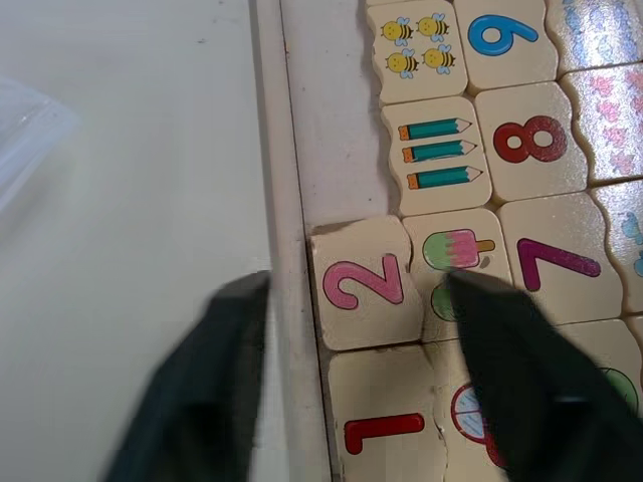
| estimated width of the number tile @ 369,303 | 27mm. |
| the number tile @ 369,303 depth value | 110mm. |
